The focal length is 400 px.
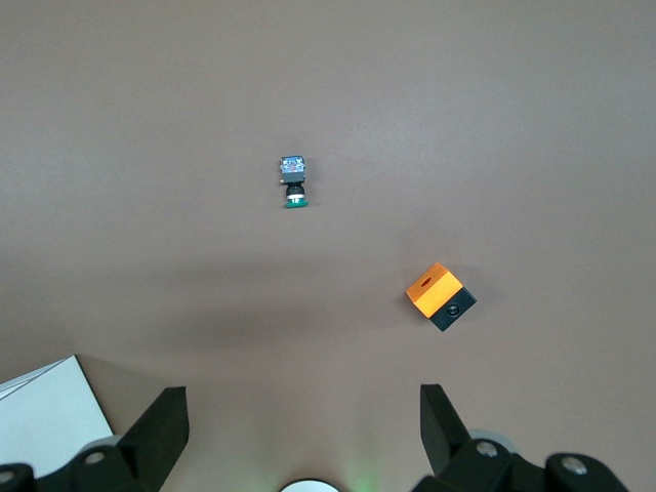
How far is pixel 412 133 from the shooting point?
634mm

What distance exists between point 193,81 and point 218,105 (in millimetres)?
54

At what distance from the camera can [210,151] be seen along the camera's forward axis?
0.642 m

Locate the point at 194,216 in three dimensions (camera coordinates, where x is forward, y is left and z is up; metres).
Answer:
(0.659, 0.227, 0.051)

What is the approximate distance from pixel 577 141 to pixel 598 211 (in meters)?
0.120

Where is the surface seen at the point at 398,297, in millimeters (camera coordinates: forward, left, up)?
(675, -115, -85)

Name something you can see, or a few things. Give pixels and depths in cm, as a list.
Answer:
- orange block (441, 295): 59.3 cm

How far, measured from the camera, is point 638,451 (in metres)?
0.710

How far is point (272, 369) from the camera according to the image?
0.698 metres

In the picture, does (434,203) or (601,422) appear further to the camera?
(601,422)

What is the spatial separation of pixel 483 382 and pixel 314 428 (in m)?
0.312

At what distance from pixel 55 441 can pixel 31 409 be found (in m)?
0.064

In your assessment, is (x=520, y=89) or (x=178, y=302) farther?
(x=178, y=302)

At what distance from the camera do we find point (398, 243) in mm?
660

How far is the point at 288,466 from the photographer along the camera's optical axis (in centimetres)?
72.6

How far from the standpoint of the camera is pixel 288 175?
0.619m

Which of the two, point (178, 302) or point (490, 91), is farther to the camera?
point (178, 302)

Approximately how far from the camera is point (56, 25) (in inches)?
24.28
